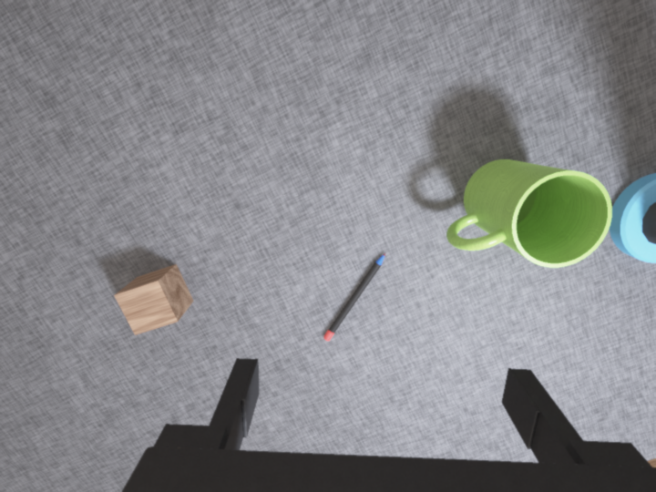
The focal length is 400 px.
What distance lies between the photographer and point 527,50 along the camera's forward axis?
371 mm

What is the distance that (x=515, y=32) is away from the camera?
0.366m

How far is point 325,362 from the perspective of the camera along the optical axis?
46.3cm

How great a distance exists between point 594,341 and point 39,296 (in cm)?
61.9

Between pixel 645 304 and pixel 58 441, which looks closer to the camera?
pixel 645 304

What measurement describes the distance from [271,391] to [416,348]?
17.8cm

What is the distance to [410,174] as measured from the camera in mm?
402

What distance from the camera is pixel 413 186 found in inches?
15.98

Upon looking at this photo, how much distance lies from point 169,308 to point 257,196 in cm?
13.9

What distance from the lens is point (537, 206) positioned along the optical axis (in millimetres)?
400

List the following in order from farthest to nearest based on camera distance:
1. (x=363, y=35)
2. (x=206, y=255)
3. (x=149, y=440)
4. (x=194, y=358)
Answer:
(x=149, y=440) → (x=194, y=358) → (x=206, y=255) → (x=363, y=35)

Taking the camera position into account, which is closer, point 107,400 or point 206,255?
point 206,255

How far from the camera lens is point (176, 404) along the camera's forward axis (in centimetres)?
47.9

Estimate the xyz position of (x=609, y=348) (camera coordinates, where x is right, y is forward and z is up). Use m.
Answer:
(0.322, 0.459, -0.117)

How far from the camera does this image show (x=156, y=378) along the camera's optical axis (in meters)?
0.468

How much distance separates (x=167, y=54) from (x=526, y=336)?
473mm

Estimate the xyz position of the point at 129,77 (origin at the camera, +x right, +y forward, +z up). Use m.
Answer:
(-0.186, 0.376, 0.157)
